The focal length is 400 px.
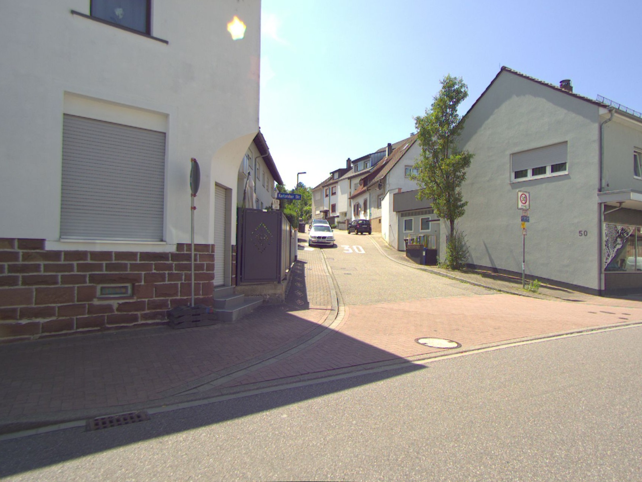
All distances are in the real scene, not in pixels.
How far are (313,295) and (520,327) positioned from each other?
4.94m

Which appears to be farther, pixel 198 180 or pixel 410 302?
pixel 410 302

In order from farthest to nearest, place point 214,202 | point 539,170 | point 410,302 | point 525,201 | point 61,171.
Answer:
point 539,170, point 525,201, point 410,302, point 214,202, point 61,171

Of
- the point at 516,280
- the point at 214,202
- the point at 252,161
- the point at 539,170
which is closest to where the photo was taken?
the point at 214,202

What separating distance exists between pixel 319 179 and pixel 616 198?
6374cm

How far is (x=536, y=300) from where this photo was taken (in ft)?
38.4

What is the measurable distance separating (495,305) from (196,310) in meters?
7.55

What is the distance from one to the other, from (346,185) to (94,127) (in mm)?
57114

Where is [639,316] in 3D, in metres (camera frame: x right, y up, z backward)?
(7.79, -1.78, -9.83)

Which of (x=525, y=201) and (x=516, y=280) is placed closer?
(x=525, y=201)

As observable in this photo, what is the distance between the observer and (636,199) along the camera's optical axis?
1499cm

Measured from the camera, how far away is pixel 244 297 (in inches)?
370

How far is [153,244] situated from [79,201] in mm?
1372

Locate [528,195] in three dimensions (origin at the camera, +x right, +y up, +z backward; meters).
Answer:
(8.85, 1.88, -17.07)

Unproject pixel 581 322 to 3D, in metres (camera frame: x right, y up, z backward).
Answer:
(5.67, -1.71, -8.74)

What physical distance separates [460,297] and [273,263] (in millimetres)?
5570

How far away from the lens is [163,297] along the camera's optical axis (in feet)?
23.9

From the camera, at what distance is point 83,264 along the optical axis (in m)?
6.53

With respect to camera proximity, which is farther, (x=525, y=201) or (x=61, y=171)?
(x=525, y=201)

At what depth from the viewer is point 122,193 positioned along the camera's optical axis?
7078 mm

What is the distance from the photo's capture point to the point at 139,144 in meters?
7.28

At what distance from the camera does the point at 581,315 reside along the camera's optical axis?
9.54 m

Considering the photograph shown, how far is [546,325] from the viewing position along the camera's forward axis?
8.25 meters
